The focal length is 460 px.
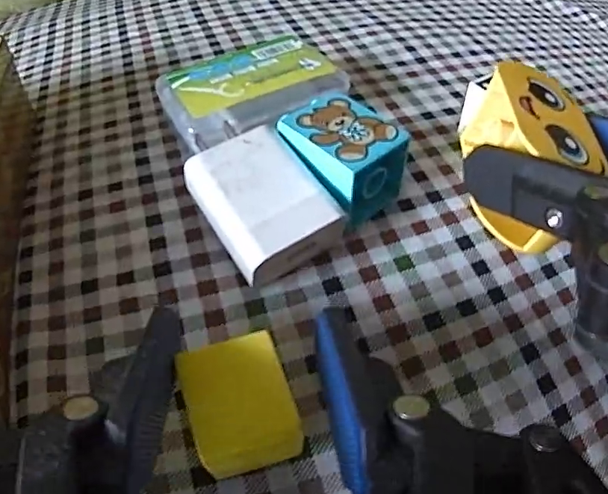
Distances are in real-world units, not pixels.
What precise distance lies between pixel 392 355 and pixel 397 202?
0.212ft

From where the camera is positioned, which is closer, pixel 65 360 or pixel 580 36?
pixel 65 360

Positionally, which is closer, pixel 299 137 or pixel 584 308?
pixel 584 308

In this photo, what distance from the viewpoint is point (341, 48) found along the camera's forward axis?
0.253 metres

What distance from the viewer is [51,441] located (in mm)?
65

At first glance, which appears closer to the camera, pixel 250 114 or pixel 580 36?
pixel 250 114

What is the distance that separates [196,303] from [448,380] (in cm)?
8.5

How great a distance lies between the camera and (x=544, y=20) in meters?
0.300

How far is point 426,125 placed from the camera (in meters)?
0.208

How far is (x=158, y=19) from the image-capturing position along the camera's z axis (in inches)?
11.05

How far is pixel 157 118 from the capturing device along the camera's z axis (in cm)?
21.0

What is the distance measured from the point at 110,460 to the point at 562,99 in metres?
0.166

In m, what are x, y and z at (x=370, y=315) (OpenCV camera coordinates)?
(0.022, 0.022, 0.147)

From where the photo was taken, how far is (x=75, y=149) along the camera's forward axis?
19.5 cm

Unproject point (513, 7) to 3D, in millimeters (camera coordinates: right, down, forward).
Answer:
(180, -190, 311)

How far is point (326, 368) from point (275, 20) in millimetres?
248

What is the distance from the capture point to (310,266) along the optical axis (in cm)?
15.8

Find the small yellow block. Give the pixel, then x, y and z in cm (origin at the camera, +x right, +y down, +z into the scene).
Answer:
[240, 403], at (-1.5, 3.8, 10.4)

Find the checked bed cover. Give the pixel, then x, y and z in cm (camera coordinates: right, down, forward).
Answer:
(447,47), at (9.3, -12.1, 25.5)
